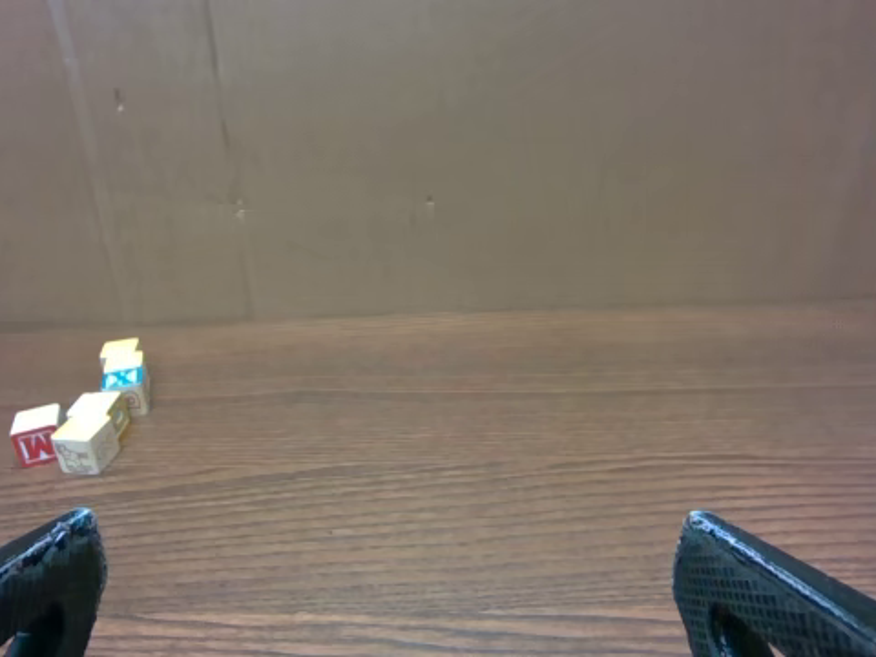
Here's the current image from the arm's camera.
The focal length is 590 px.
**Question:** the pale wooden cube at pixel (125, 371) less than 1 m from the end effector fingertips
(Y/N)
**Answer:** Y.

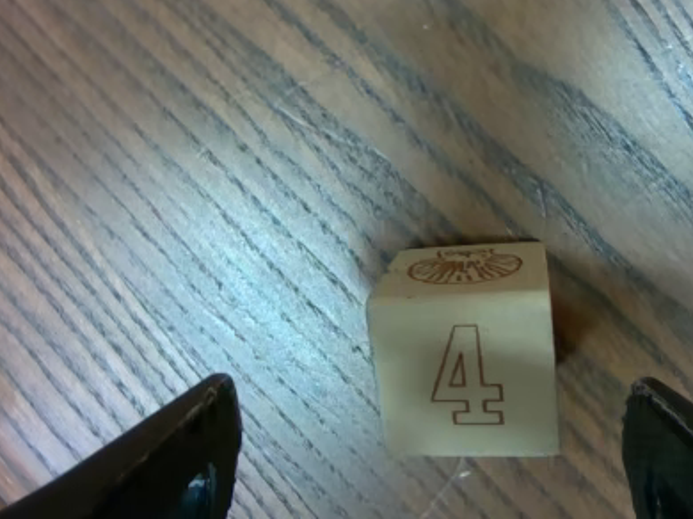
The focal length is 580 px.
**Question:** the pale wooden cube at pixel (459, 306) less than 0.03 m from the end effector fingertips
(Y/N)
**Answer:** Y.

